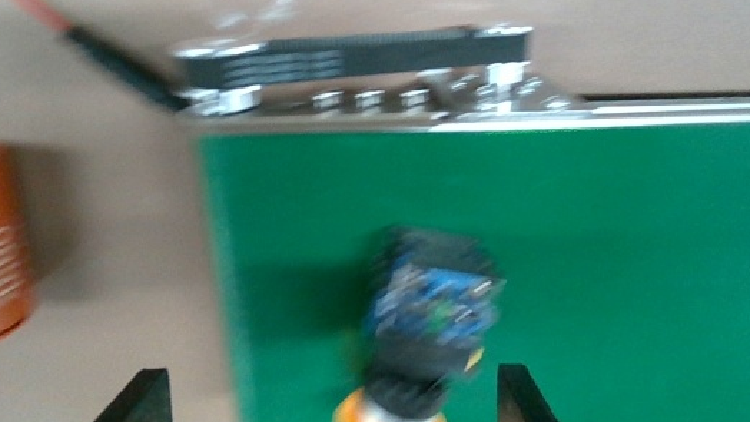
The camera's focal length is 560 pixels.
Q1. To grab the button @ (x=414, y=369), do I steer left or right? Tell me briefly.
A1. For the button @ (x=414, y=369), it's right.

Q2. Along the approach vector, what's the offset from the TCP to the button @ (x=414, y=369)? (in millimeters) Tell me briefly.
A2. Approx. 24 mm.

